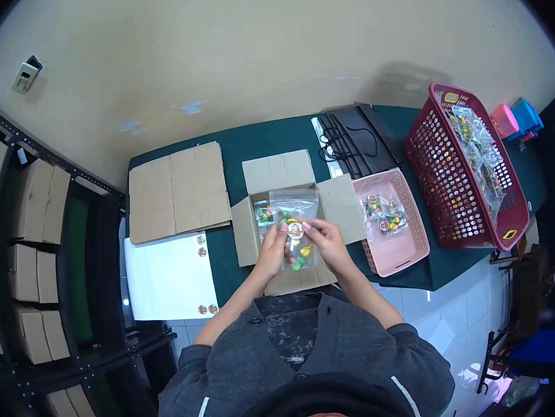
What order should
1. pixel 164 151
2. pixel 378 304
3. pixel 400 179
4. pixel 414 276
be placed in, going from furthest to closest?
pixel 164 151 > pixel 400 179 > pixel 414 276 > pixel 378 304

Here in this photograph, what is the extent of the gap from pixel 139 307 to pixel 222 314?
0.458m

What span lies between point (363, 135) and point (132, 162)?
0.963 m

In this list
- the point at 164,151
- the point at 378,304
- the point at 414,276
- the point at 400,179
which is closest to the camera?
the point at 378,304

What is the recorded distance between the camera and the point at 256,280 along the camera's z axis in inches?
15.36

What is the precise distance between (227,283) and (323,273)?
12.11 inches

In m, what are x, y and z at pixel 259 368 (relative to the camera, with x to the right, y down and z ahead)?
(-0.021, 0.203, 0.214)

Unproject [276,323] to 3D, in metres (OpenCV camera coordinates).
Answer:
(-0.001, 0.177, 0.295)

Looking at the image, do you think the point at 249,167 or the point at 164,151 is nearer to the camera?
the point at 249,167

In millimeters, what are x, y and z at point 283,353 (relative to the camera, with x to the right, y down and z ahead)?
(9, 195, 240)

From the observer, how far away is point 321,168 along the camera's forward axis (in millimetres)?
747

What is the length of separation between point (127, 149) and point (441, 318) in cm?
240.8

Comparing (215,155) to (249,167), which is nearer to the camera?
(249,167)

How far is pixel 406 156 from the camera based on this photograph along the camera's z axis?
71.6cm

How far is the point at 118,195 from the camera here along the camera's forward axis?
95.8cm

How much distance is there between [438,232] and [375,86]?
59.8cm

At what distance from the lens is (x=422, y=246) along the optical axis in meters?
0.619

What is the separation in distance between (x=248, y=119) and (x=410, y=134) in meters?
0.626

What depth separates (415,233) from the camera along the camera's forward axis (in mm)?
644

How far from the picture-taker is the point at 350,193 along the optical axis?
0.562 m

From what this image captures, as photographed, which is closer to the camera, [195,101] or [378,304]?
[378,304]

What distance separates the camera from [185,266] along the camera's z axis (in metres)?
0.647

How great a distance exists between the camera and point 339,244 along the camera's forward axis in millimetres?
395
